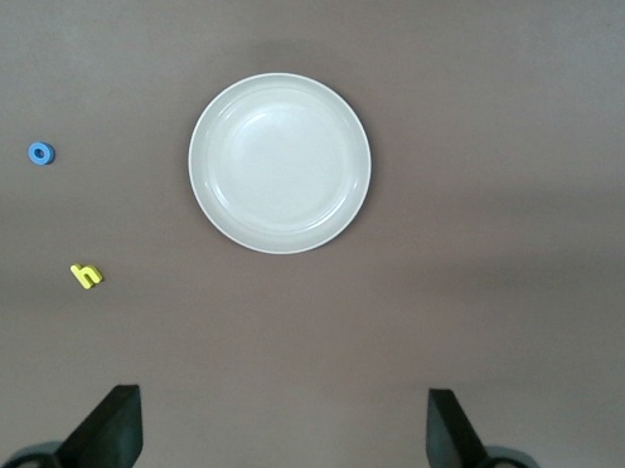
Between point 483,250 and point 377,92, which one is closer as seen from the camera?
point 377,92

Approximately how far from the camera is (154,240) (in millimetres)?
586

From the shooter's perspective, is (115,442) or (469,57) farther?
(469,57)

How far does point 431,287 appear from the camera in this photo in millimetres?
587

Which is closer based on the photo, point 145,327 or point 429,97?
point 429,97

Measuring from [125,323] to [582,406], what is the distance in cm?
59.3

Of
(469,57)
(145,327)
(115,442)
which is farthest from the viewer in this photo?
(145,327)

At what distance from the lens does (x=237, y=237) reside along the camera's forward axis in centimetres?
56.1

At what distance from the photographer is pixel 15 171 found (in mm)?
570

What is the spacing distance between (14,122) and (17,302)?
0.735ft

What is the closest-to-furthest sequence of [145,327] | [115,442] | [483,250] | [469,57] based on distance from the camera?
1. [115,442]
2. [469,57]
3. [483,250]
4. [145,327]

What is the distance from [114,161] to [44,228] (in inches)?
4.85

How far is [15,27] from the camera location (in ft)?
1.729

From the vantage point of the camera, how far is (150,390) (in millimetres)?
641

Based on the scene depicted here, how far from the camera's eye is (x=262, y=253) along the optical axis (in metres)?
0.585

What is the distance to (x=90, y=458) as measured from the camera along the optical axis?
118mm

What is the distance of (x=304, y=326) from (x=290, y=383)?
0.267ft

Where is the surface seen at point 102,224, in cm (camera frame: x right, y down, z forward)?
(-25.0, -1.1, 58.3)

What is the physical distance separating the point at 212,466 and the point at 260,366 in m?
0.168

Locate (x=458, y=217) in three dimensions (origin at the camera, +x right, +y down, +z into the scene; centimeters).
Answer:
(16.9, -2.0, 56.4)

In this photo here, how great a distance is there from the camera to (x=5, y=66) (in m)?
0.538

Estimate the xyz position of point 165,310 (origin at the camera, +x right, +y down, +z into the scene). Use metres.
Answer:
(-0.182, 0.094, 0.610)

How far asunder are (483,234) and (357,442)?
0.319 m
